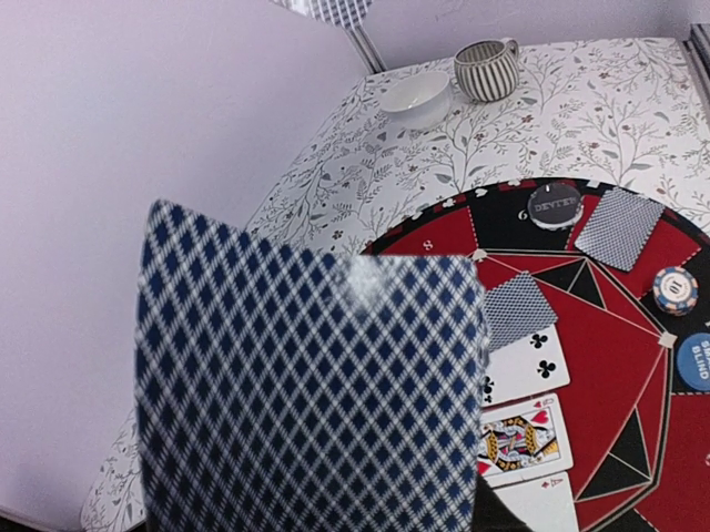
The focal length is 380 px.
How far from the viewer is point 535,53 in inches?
22.04

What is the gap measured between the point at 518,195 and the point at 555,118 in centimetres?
15.7

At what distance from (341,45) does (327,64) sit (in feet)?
0.250

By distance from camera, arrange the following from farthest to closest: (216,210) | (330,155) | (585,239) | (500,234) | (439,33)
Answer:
(439,33), (330,155), (216,210), (500,234), (585,239)

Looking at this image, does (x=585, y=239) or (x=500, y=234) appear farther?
(x=500, y=234)

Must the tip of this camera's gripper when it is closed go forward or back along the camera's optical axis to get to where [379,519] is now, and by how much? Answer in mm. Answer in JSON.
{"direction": "back", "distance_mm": 40}

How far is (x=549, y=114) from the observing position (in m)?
0.447

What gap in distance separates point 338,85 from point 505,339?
0.710 metres

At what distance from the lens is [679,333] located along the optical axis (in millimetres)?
218

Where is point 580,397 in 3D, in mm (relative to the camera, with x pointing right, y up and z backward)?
(174, -104, -240)

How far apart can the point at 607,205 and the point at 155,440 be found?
1.314 feet

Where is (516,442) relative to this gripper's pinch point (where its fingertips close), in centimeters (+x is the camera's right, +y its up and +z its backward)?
(12.3, -8.5, -15.0)

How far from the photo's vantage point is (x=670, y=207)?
11.03 inches

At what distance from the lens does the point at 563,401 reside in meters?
0.245

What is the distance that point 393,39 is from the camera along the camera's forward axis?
2.595 feet

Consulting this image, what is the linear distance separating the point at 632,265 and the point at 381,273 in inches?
12.69

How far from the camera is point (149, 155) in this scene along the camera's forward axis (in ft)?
1.694

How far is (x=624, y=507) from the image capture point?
0.567 ft

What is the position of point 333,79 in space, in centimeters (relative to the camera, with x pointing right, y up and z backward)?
(-4.2, 41.3, -79.1)

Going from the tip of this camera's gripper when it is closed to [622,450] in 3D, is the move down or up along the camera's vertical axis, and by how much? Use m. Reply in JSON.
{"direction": "down", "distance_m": 0.083}

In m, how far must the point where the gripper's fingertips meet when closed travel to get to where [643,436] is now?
0.243

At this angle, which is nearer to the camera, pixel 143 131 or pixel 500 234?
pixel 500 234

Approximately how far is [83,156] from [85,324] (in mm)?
246

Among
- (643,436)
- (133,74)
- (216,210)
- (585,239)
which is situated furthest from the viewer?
(216,210)

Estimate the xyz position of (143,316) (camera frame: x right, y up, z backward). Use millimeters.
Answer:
(-31, -8, -50)

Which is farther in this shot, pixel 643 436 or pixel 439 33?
pixel 439 33

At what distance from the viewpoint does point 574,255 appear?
31.3cm
